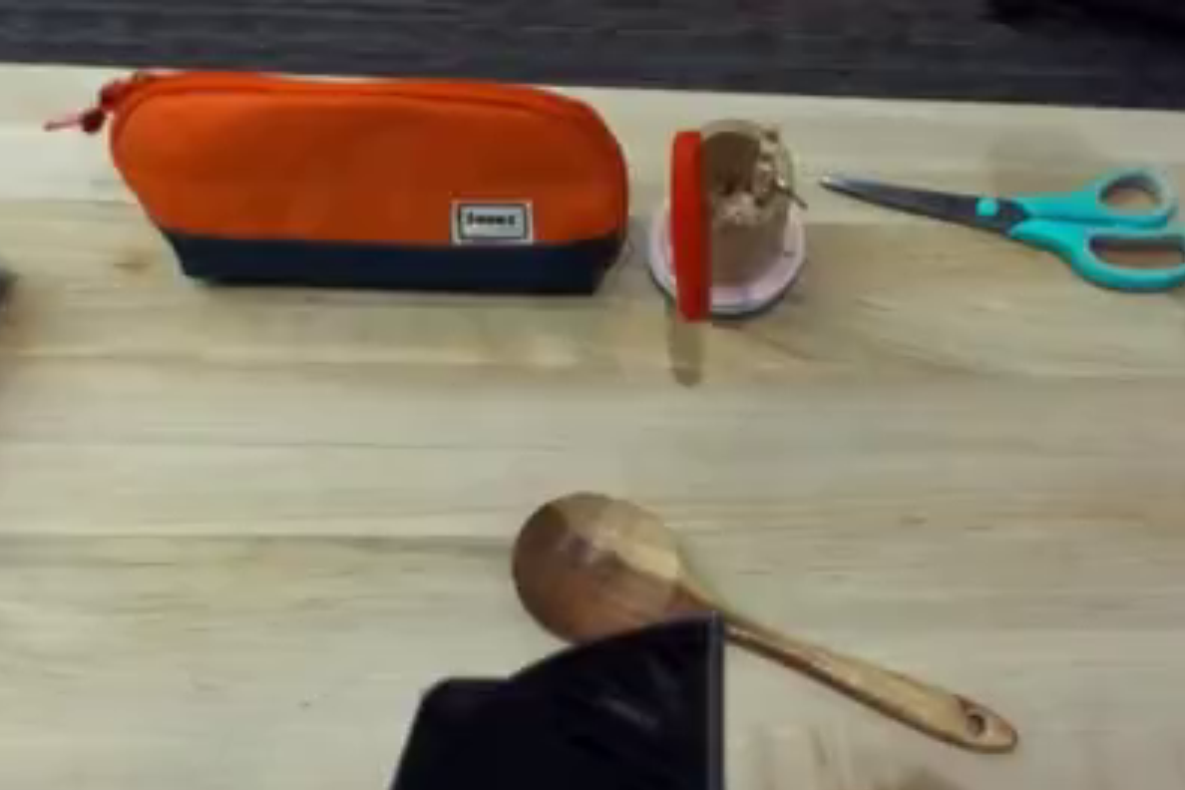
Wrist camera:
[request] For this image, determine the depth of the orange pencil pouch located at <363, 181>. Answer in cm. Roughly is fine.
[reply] About 50 centimeters.
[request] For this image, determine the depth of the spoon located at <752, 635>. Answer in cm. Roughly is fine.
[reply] About 50 centimeters.
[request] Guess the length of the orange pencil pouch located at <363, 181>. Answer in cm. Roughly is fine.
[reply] Roughly 23 centimeters.
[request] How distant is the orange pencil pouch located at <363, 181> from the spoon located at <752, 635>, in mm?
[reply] Roughly 274 millimeters in a straight line.
